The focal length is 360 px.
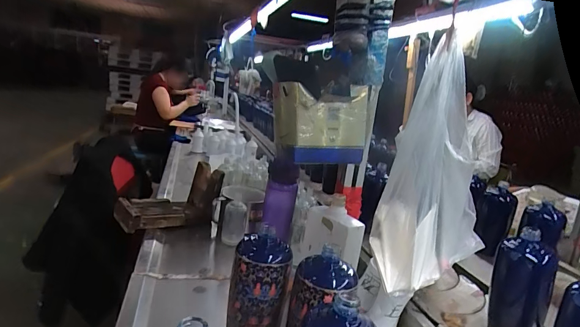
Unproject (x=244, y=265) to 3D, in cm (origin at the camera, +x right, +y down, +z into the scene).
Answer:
(-6.2, 13.7, 49.2)

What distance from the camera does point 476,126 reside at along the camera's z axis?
2.085m

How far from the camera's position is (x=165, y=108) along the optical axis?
2790 mm

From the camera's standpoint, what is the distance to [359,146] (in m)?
0.650

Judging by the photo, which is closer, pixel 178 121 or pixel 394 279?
pixel 394 279

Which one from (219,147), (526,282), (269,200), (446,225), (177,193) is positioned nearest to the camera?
(446,225)

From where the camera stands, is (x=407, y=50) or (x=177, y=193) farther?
(x=407, y=50)

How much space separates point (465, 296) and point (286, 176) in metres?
0.447

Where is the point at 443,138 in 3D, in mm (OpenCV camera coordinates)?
(201, -32, 478)

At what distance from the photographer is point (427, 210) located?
48.6 cm

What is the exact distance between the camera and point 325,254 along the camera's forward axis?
0.477m

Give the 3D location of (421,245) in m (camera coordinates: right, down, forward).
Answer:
(0.179, 0.112, 0.496)

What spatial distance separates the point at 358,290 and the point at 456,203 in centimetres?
28.0

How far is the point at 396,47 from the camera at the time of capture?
208.4 cm

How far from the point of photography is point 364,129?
650mm

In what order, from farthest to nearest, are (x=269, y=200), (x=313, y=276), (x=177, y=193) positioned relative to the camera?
(x=177, y=193), (x=269, y=200), (x=313, y=276)

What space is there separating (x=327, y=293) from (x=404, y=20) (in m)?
1.718

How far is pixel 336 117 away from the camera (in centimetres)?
63.3

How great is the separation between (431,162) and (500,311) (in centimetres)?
33.5

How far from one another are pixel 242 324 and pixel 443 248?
1.027 feet

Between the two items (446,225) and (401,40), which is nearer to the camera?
(446,225)

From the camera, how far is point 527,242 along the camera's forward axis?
0.580 meters

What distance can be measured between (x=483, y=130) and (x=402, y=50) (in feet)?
2.116
